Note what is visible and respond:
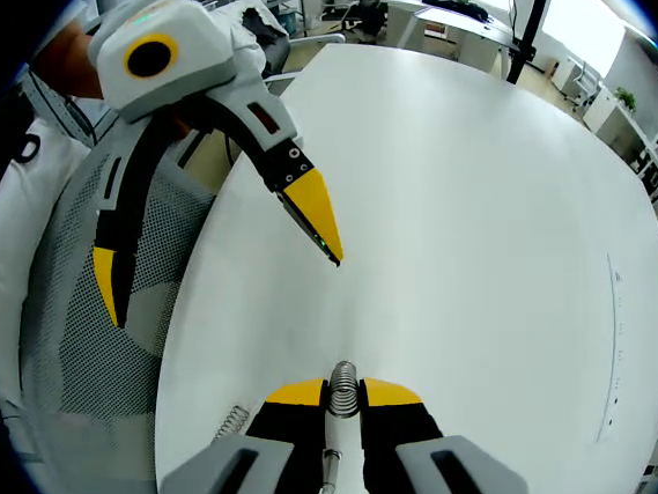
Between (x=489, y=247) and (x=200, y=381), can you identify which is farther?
(x=489, y=247)

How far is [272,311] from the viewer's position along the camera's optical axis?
205mm

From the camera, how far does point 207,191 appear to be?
0.884 feet

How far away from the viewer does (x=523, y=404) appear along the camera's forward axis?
0.14 m

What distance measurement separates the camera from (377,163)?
264 millimetres

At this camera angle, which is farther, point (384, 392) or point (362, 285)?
point (362, 285)

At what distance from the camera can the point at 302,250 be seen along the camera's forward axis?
0.23 metres

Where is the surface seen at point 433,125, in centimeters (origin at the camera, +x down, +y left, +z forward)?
(-17.5, -14.3, 29.3)

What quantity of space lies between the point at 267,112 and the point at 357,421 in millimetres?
227

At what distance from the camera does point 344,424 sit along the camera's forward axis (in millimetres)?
161

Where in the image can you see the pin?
(327, 466)

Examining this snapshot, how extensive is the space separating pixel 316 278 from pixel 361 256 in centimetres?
4.5

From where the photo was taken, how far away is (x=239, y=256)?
230 millimetres

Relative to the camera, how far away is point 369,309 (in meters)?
0.20

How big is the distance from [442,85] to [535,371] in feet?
1.55

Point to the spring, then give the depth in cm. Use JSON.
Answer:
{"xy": [341, 389], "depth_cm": 10.0}

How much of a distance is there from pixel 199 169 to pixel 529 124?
61.41 inches

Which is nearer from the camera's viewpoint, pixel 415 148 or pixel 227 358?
pixel 227 358

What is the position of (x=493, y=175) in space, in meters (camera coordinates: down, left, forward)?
(-0.097, -0.207, 0.252)
